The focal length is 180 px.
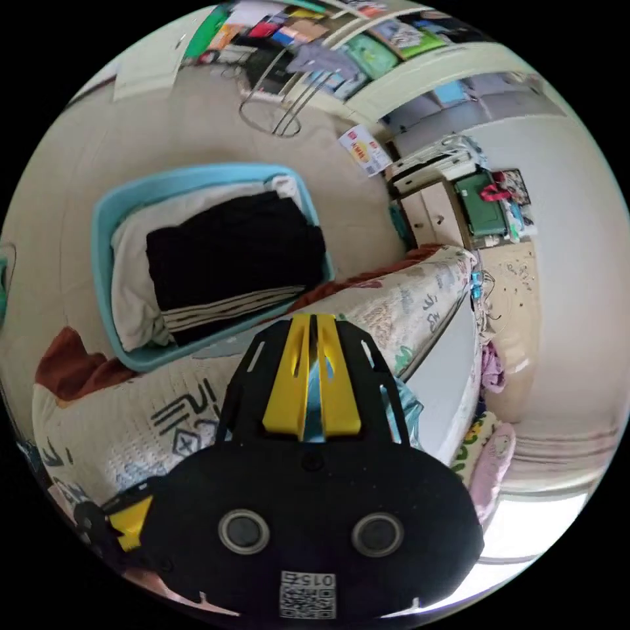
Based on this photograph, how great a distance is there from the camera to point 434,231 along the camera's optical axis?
108.8 cm

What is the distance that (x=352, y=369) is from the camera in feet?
0.257

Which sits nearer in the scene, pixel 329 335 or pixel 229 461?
pixel 229 461

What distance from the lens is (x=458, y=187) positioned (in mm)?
963

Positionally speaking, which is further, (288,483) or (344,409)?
(344,409)

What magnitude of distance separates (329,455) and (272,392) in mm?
34

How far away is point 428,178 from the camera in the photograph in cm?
98.8

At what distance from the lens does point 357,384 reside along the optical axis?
0.072 m

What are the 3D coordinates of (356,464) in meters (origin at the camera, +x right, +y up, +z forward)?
(0.012, -0.042, 0.043)

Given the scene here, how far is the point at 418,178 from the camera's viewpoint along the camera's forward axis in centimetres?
105.1

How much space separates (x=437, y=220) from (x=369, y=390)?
1478mm

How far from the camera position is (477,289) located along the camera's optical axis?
96.7cm

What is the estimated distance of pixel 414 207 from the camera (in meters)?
1.129

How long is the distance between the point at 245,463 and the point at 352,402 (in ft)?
0.141

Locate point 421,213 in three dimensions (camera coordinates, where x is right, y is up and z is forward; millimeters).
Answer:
(792, 775, 1108)

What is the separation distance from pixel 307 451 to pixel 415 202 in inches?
62.55

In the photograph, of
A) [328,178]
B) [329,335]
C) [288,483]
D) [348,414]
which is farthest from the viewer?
[328,178]

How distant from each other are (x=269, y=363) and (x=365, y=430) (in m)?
0.049

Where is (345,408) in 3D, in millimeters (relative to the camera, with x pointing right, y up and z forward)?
(11, -34, 63)

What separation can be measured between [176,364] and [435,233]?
5.015 feet

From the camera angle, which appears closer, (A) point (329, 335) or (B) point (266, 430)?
(B) point (266, 430)

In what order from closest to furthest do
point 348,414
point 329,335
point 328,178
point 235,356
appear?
1. point 348,414
2. point 329,335
3. point 235,356
4. point 328,178

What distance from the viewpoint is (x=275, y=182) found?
0.416 m
